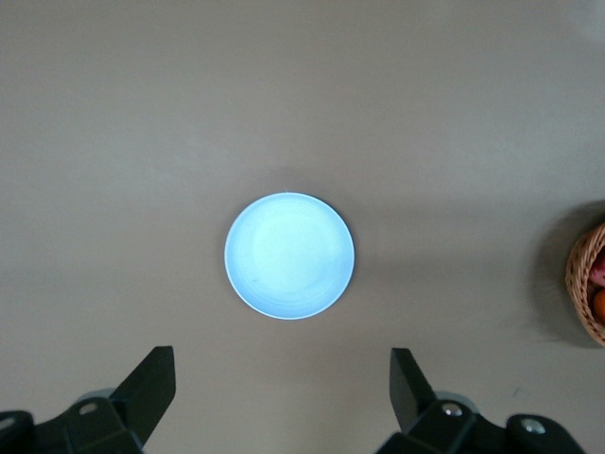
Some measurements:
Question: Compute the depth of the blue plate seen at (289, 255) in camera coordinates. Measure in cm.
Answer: From the lens, the blue plate seen at (289, 255) is about 58.8 centimeters away.

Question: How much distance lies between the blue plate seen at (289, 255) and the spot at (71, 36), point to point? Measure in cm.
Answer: A string stretched from the blue plate seen at (289, 255) to the spot at (71, 36) would measure 46.9 centimeters.

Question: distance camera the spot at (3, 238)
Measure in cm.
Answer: The distance between the lens and the spot at (3, 238) is 58.7 centimeters.

